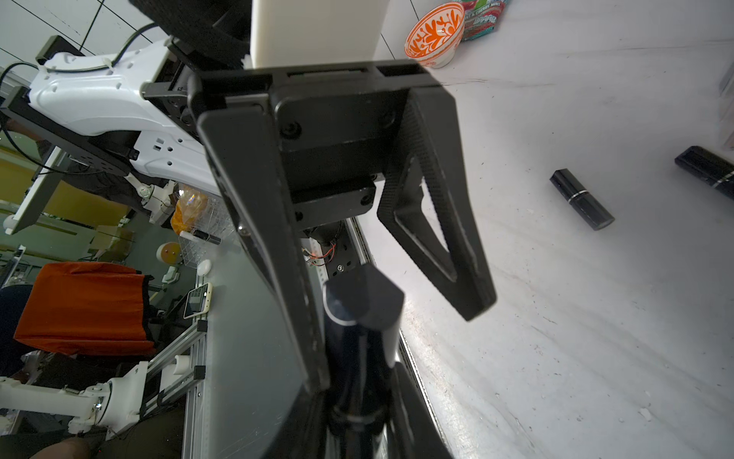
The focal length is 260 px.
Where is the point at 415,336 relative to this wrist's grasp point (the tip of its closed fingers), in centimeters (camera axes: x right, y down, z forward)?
(8.3, 9.1, 27.0)

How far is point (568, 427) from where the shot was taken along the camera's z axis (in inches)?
9.78

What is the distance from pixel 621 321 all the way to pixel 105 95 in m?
0.549

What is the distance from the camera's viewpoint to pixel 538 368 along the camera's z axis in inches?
10.88

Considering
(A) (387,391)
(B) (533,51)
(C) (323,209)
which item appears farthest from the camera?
(B) (533,51)

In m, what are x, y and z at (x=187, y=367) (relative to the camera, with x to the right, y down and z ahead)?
(-0.450, 0.341, 0.682)

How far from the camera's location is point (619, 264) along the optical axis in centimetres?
26.6

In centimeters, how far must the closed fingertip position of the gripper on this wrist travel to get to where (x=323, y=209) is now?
7.4

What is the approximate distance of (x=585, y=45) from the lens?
365mm

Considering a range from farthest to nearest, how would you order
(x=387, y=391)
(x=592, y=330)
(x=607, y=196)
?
(x=607, y=196) → (x=592, y=330) → (x=387, y=391)

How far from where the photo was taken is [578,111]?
0.340 m

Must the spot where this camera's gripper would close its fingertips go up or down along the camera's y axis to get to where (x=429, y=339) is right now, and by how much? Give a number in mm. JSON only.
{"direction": "down", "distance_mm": 90}

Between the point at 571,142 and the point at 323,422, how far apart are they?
1.371 ft

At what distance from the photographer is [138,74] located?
238 millimetres

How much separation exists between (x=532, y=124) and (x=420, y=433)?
1.416 ft

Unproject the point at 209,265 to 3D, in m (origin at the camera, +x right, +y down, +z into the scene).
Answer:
(-0.458, 0.103, 0.800)

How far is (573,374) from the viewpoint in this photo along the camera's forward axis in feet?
0.848

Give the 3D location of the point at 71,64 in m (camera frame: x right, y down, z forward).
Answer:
(-0.304, -0.164, 0.273)

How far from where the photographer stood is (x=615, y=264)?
26.8 centimetres

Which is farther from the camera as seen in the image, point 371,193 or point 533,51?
point 533,51

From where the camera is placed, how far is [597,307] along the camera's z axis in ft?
0.870

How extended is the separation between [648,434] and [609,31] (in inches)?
17.58

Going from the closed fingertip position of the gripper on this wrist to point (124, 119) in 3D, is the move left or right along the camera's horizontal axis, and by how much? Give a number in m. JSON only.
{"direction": "left", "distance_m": 0.252}

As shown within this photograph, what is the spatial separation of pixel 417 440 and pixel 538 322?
0.302 m

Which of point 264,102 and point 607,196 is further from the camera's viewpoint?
point 607,196

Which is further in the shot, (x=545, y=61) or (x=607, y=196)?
(x=545, y=61)
